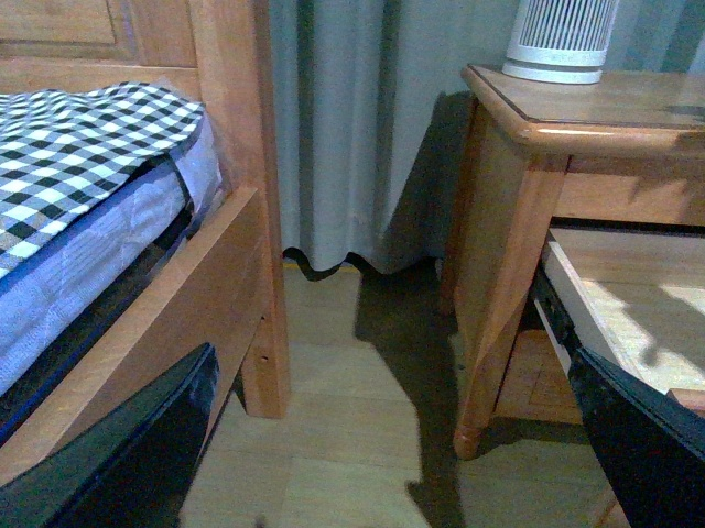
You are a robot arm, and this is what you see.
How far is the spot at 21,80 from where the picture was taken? Looks like 0.441 m.
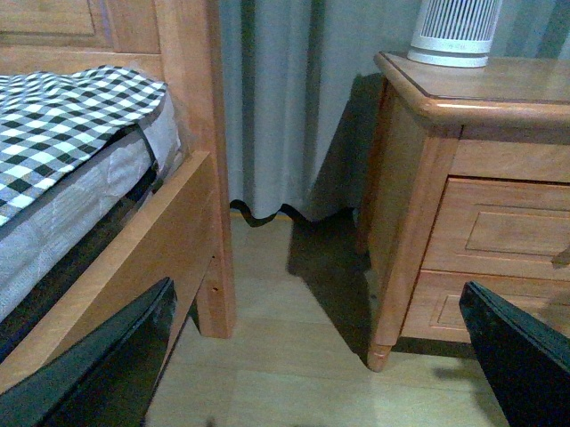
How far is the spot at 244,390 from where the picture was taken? Looks like 0.601 m.
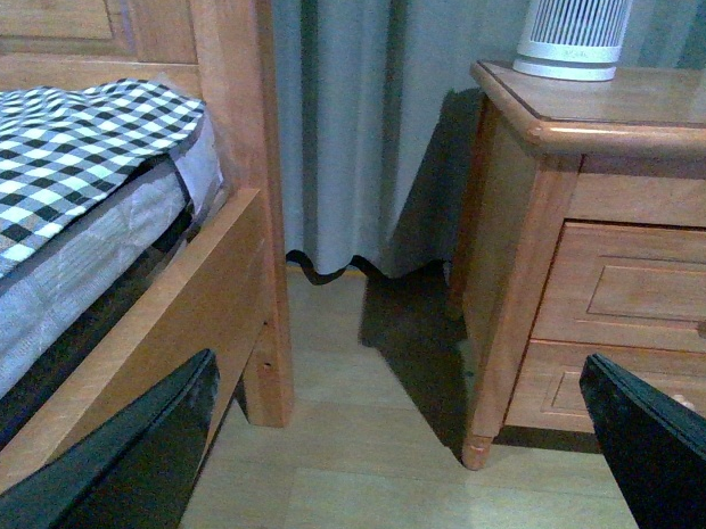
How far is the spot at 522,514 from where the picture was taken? Looks like 0.573 m.
